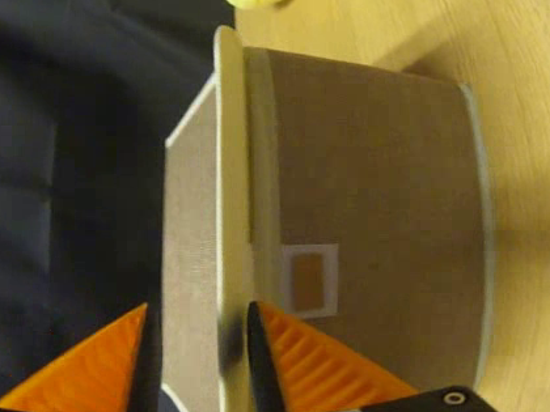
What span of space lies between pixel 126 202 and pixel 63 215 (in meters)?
0.155

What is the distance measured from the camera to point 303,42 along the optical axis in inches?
20.02

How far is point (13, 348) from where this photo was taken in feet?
2.805

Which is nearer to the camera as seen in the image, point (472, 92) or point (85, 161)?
point (472, 92)

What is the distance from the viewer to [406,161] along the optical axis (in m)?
0.232

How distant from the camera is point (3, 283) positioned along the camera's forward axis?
0.846 m

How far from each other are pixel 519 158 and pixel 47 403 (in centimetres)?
28.9

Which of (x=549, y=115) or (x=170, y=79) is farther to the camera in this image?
(x=170, y=79)

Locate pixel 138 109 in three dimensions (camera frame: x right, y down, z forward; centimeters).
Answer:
(-33.3, -26.9, 98.7)

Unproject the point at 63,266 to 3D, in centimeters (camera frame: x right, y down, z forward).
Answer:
(-48.2, 17.9, 91.5)

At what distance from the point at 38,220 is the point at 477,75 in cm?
93.4

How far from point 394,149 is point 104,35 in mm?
959

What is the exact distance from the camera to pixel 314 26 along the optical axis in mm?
478

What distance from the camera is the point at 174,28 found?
0.958 m

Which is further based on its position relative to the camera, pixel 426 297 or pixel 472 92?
pixel 472 92

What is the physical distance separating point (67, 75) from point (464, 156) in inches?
37.56

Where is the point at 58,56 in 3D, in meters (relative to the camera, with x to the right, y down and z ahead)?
(-0.530, -0.413, 0.901)

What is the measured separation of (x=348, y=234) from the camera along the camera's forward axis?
0.663 feet

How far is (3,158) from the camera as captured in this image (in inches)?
33.35

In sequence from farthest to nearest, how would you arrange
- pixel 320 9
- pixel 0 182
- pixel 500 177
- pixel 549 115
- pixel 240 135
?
pixel 0 182, pixel 320 9, pixel 500 177, pixel 549 115, pixel 240 135

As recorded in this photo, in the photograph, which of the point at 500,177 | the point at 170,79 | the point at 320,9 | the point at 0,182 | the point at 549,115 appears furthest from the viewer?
the point at 170,79

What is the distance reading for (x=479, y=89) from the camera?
0.282 m

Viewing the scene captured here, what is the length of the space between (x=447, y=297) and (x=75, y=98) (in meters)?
0.959
